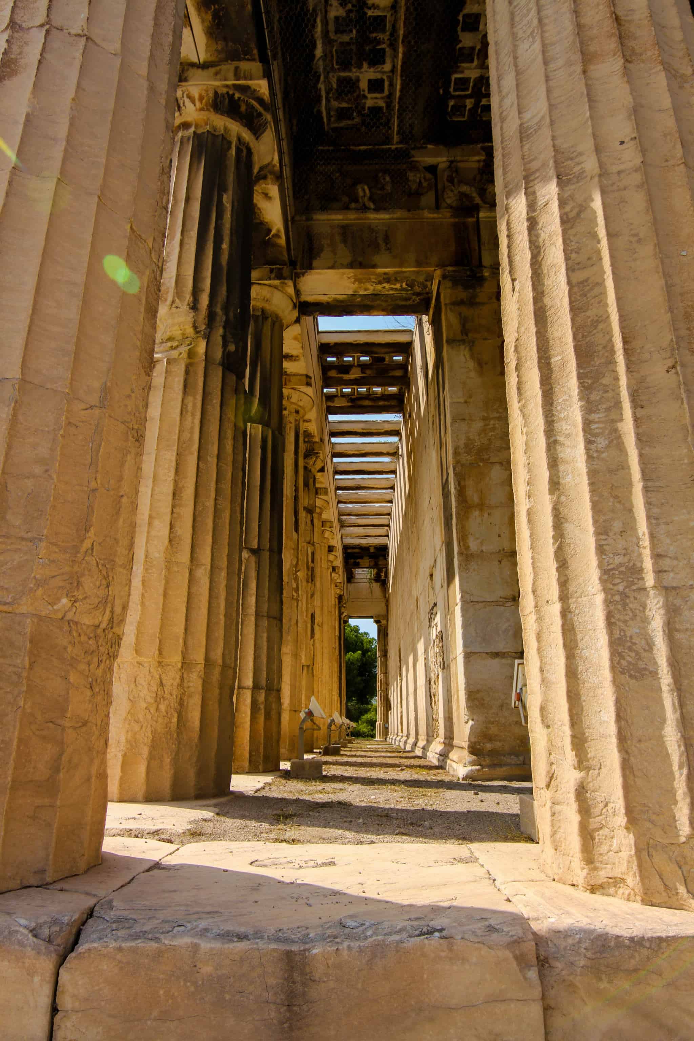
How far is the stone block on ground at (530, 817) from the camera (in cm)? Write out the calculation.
Opposite edges: (528, 793), (534, 841)
Actual size ≈ 28.6 cm
Apparent size = √((534 - 528)² + (841 - 793)²) = 48 px
Focal length ≈ 670 px
Depth = focal length · actual size / apparent size = 670 · 28.6 / 48 = 399.2 cm
